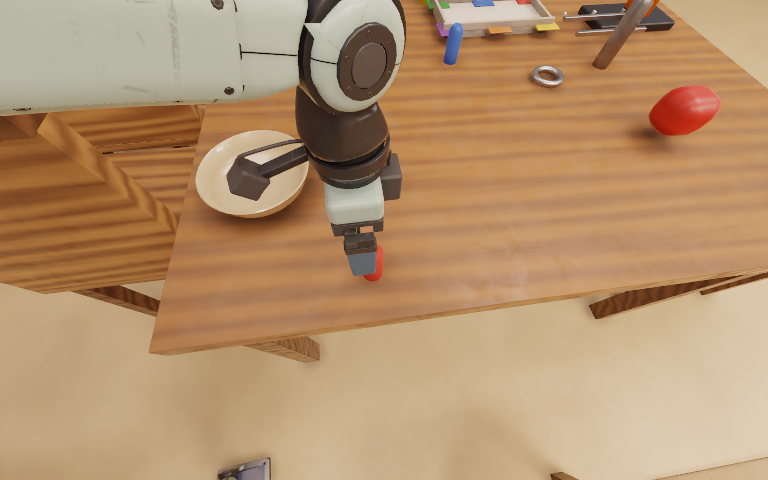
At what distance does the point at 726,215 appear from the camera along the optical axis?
1.593ft

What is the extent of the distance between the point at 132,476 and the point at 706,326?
2171mm

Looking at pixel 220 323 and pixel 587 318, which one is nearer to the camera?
pixel 220 323

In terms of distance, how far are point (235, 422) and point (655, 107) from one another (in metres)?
1.426

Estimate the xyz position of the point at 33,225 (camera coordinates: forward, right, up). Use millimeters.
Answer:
(477, -606, 25)

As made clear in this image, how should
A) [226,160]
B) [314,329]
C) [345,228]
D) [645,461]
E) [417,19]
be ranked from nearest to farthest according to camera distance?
[345,228]
[314,329]
[226,160]
[417,19]
[645,461]

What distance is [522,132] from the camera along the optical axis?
0.575 m

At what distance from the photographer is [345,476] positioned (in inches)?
34.98

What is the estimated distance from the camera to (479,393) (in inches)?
39.47

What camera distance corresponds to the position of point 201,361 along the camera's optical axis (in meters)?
1.038

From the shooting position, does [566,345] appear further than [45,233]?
Yes

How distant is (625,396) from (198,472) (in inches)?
58.74

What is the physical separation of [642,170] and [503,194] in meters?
0.288

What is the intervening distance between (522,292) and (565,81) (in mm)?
563

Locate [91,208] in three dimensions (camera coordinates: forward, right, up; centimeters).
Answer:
(46.0, -48.8, 5.3)

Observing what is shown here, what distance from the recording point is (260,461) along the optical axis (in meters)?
0.884

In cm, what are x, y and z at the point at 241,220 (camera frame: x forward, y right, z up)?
(46.6, -24.1, 3.3)

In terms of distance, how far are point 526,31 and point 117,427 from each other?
1.777m

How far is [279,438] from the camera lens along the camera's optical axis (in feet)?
3.058

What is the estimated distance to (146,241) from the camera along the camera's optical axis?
1.860ft

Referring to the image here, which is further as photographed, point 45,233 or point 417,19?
point 417,19

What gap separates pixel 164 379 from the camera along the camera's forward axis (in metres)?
1.008

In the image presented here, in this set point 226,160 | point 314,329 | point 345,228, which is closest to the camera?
point 345,228
